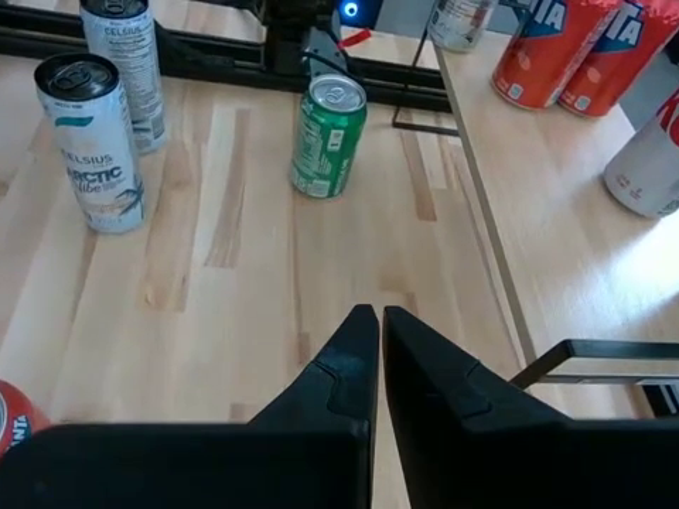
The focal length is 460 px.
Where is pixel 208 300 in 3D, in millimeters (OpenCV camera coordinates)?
(-118, 41, 417)

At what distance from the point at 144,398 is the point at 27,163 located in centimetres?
28.0

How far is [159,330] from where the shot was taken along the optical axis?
392mm

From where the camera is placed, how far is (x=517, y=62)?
16.03 inches

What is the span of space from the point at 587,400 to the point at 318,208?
1.082ft

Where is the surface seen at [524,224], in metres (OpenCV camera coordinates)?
(0.139, -0.023, 0.344)

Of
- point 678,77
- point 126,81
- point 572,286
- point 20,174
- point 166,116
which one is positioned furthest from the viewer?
point 678,77

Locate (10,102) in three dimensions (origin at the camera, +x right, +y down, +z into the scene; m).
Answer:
(-0.362, -0.167, 0.503)

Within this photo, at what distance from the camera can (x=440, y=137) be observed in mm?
618

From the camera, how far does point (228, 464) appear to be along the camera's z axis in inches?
1.37

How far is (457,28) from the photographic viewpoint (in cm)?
45.7

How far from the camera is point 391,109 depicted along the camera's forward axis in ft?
2.07

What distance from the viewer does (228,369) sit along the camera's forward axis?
385mm

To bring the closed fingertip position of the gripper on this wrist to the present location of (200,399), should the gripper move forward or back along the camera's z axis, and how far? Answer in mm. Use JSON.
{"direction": "forward", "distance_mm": 258}

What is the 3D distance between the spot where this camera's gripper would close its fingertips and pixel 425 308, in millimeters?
358

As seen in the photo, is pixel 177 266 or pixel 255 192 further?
pixel 255 192

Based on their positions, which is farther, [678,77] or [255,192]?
[678,77]

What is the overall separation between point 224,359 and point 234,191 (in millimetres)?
189

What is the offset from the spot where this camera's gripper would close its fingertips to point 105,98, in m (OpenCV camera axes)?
(-0.176, -0.127, 0.212)

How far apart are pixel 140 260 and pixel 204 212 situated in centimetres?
8.0

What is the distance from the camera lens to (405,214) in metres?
0.53

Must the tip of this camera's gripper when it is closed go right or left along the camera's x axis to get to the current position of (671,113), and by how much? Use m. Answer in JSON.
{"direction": "right", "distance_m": 0.229}

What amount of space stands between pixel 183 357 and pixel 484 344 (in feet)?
0.92

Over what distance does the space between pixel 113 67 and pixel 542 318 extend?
0.35m

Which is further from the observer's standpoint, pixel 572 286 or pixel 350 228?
pixel 350 228

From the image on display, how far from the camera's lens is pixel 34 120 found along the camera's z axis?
49.4 cm

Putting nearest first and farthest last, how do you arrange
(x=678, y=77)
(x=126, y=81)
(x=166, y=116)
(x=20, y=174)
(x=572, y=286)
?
(x=572, y=286)
(x=126, y=81)
(x=20, y=174)
(x=166, y=116)
(x=678, y=77)
